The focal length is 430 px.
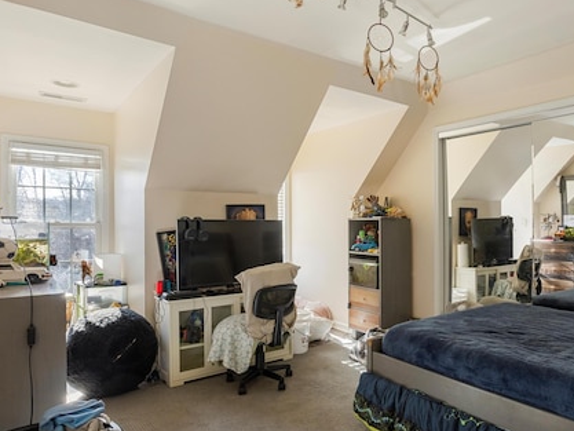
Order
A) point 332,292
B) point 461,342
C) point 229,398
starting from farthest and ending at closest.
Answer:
point 332,292
point 229,398
point 461,342

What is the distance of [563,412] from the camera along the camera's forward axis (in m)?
1.61

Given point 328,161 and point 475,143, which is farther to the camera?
point 328,161

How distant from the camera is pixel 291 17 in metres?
2.93

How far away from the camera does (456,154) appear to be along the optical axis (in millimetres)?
4149

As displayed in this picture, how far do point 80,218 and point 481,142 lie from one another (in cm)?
401

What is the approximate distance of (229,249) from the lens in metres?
3.92

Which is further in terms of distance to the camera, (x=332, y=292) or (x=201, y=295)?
(x=332, y=292)

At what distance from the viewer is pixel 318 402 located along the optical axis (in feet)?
9.89

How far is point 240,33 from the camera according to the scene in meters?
3.25

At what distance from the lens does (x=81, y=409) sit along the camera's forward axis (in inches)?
65.8

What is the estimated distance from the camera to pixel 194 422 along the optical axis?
9.27 ft

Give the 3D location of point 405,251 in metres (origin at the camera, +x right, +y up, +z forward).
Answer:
(1.26, -0.38, 4.43)

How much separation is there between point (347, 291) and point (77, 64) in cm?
326

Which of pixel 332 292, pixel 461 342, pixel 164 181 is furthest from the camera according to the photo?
pixel 332 292

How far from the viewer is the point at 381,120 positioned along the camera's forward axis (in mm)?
4473

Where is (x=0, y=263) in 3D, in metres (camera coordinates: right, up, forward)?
(-1.61, -0.29, 2.67)

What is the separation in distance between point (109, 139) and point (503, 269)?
4.11 m

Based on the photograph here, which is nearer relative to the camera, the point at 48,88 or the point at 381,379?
the point at 381,379

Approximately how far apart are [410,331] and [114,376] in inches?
86.6

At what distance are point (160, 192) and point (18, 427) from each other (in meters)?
2.43

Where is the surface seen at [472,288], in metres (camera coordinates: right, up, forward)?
(1.82, -0.71, 3.97)

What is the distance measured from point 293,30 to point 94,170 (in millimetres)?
2673
